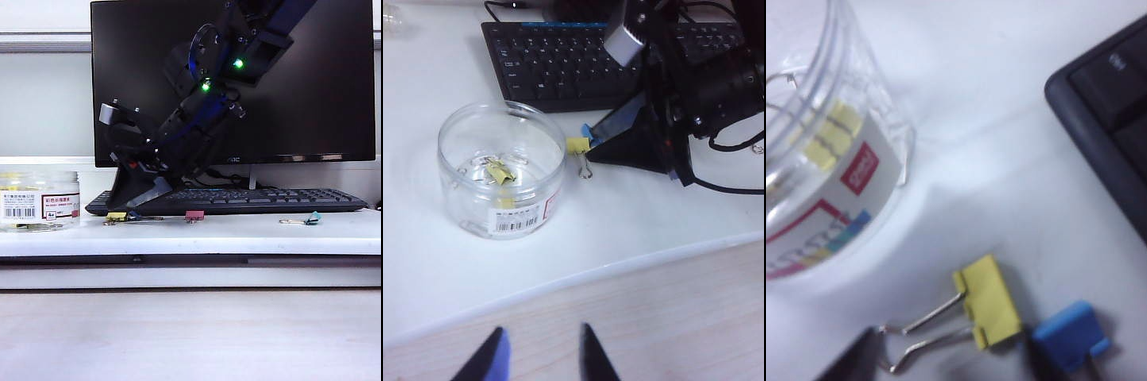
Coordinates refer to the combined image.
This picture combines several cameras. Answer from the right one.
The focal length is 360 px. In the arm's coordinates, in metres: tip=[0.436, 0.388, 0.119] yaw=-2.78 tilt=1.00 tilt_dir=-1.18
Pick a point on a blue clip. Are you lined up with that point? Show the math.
Blue clip: at (1070, 335)
Where the gripper would land if it went straight down: (961, 336)
Offset right in the picture ≈ 0.035 m
Offset up in the picture ≈ 0.001 m
Picture right, in the arm's axes = (cos(yaw), sin(yaw)) = (cos(-2.78), sin(-2.78)) = (-0.935, -0.354)
Picture up, in the arm's axes = (-sin(yaw), cos(yaw)) = (0.354, -0.935)
Move = offset right × picture right + offset up × picture up = 0.035 × (-0.935, -0.354) + 0.001 × (0.354, -0.935) = (-0.032, -0.013) m
New position = tip + move = (0.436, 0.388) + (-0.032, -0.013) = (0.404, 0.375) m
Distance to move = √((-0.032)² + (-0.013)²) = 0.035 m
Lined up (within 0.02 m)? 0.035 ≥ 0.02, so no
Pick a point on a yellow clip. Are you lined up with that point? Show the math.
Yellow clip: at (988, 301)
Where the gripper would land if it went straight down: (961, 336)
Offset right in the picture ≈ 0.010 m
Offset up in the picture ≈ 0.009 m
Picture right, in the arm's axes = (cos(yaw), sin(yaw)) = (cos(-2.78), sin(-2.78)) = (-0.935, -0.354)
Picture up, in the arm's axes = (-sin(yaw), cos(yaw)) = (0.354, -0.935)
Move = offset right × picture right + offset up × picture up = 0.010 × (-0.935, -0.354) + 0.009 × (0.354, -0.935) = (-0.006, -0.012) m
New position = tip + move = (0.436, 0.388) + (-0.006, -0.012) = (0.430, 0.376) m
Distance to move = √((-0.006)² + (-0.012)²) = 0.013 m
Lined up (within 0.02 m)? 0.013 < 0.02, so yes
